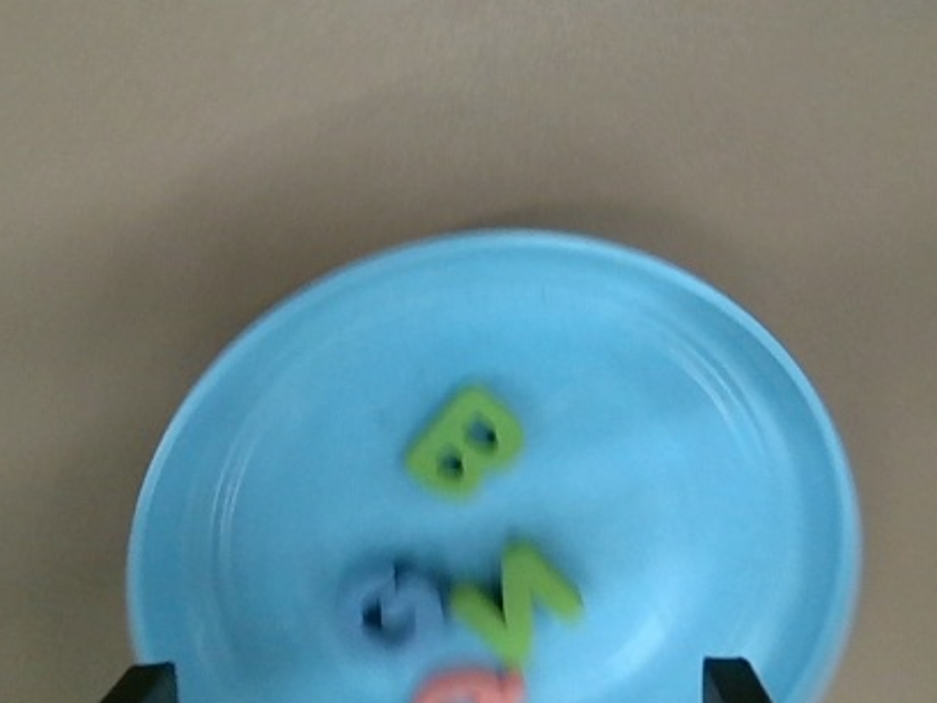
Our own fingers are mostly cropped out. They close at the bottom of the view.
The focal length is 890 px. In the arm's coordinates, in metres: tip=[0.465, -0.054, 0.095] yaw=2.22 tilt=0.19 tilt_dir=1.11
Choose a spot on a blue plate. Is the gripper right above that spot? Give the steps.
Blue plate: pixel (680, 476)
Going straight down, the gripper lands at: (430, 480)
Error right in the image ≈ 0.073 m
Error up in the image ≈ -0.004 m
Image right, in the arm's axes = (cos(yaw), sin(yaw)) = (cos(2.22), sin(2.22)) = (-0.605, 0.797)
Image up, in the arm's axes = (-sin(yaw), cos(yaw)) = (-0.797, -0.605)
Move = error right × image right + error up × image up = 0.073 × (-0.605, 0.797) + (-0.004) × (-0.797, -0.605) = (-0.041, 0.061) m
Goal = tip + move = (0.465, -0.054) + (-0.041, 0.061) = (0.424, 0.007) m
Distance to move = √((-0.041)² + 0.061²) = 0.073 m
Lined up (within 0.02 m)? 0.073 ≥ 0.02, so no
